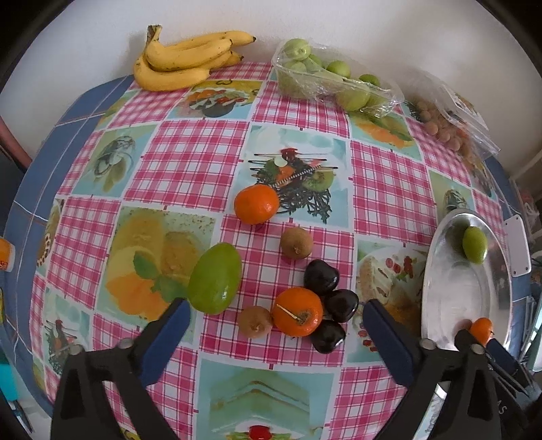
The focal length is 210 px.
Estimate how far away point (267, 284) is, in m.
0.170
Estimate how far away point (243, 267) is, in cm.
17.3
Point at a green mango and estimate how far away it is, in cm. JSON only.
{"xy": [214, 277], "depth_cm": 13.8}
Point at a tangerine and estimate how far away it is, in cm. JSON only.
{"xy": [297, 311], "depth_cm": 13.4}
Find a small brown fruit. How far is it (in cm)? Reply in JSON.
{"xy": [254, 321], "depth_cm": 13.9}
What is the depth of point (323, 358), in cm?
15.2
